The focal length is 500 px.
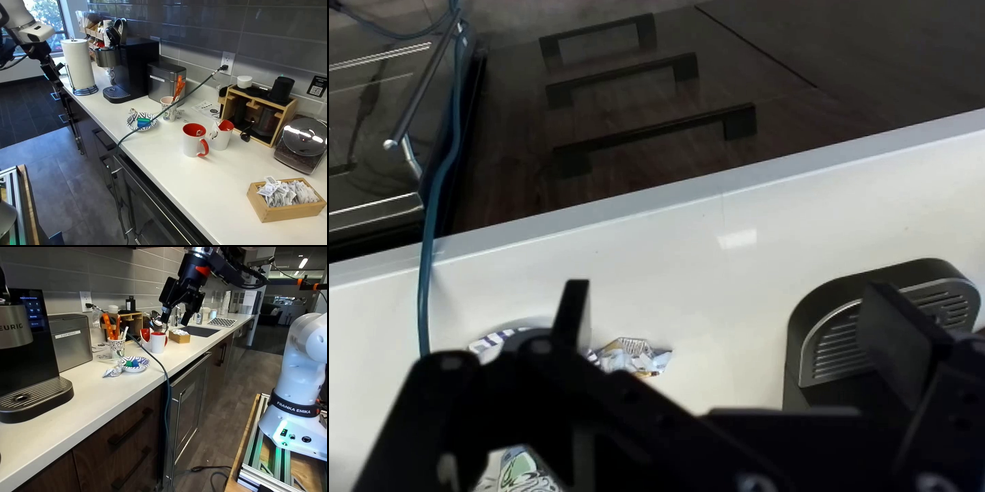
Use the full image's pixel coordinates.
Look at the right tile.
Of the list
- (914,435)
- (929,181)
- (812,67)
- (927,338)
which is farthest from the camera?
(812,67)

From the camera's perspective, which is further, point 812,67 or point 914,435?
point 812,67

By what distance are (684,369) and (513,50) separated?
710 millimetres

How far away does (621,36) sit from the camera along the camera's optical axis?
3.049 ft

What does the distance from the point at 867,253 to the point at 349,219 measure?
19.81 inches

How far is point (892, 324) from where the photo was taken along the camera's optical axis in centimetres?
14.3

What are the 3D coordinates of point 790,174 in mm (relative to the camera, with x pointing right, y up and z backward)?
(117, 63, -451)

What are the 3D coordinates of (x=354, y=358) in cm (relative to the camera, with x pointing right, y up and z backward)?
(-28.7, -10.7, -45.9)

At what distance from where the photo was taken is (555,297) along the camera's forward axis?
0.47 meters

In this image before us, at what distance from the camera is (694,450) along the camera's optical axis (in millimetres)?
76

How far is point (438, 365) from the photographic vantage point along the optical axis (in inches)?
4.04

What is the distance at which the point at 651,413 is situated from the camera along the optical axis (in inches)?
3.42

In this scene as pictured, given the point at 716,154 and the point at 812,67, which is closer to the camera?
the point at 716,154

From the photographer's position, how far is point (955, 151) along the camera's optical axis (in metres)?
0.47

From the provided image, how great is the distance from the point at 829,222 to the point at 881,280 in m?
0.10

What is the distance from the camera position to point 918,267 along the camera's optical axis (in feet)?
1.76

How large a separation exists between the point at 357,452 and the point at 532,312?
0.28 m
